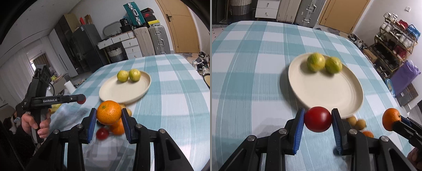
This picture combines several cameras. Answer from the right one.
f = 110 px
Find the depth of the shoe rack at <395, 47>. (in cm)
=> 121.1 cm.
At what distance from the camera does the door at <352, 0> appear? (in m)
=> 1.654 m.
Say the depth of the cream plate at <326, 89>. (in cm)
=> 25.9 cm.
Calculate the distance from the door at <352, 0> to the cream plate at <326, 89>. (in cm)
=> 240.0 cm.
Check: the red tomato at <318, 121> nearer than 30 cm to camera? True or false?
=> True.
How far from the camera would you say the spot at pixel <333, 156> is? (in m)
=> 0.163 m.
